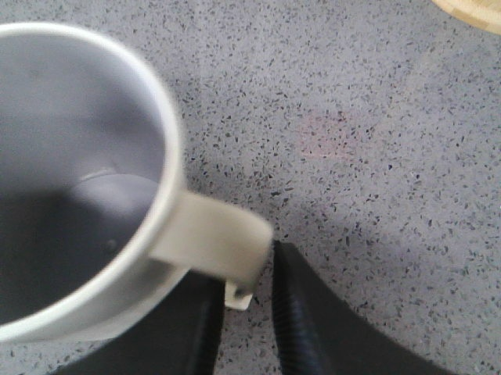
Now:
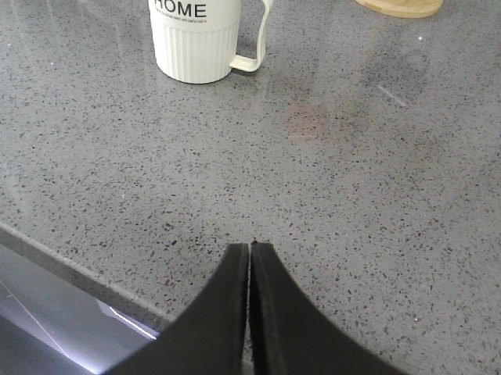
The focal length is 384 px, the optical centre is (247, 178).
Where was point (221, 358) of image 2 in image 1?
on the gripper
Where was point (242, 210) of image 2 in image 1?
out of view
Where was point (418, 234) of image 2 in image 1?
out of view
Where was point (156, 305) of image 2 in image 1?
out of view
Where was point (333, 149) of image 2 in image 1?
out of view
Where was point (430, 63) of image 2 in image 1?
out of view
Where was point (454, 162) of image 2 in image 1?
out of view
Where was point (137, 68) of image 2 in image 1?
out of view
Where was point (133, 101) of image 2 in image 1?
out of view
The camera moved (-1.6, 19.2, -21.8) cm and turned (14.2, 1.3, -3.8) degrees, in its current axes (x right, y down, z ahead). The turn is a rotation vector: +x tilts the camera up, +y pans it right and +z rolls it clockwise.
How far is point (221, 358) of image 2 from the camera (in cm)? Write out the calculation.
In image 1: it moves with the camera, so can't triangulate
Estimated depth ≈ 6.0 cm
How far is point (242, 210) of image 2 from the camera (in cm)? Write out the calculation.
In image 1: out of view, so can't triangulate
Estimated depth ≈ 27.1 cm
